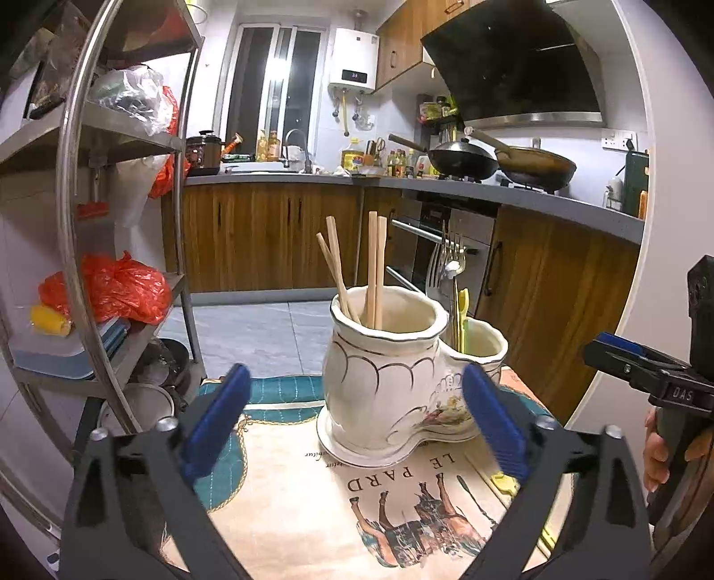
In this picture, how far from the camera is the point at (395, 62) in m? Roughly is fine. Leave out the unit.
1.33
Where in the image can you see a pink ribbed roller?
can't see any pink ribbed roller
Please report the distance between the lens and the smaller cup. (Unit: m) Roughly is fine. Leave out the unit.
0.25
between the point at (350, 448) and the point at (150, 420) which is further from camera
point at (150, 420)
